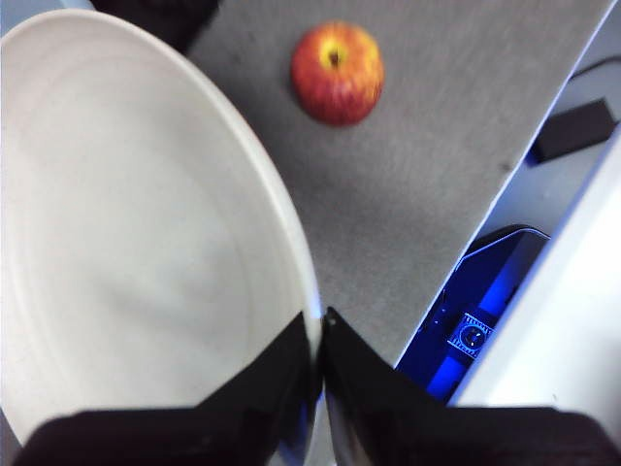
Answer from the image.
Operator: Is point 399,133 nearer to the camera than point 592,303, or the other way round?
Robot: point 592,303
Operator: Is point 523,29 nearer to the camera than point 132,176, or the other way round?
Robot: point 132,176
Operator: Is point 505,340 nearer to the camera than point 334,332, or the other way round?
Robot: point 334,332
Operator: Give me the depth of point 349,243. Give it in cm. Digits only.
Robot: 35.5
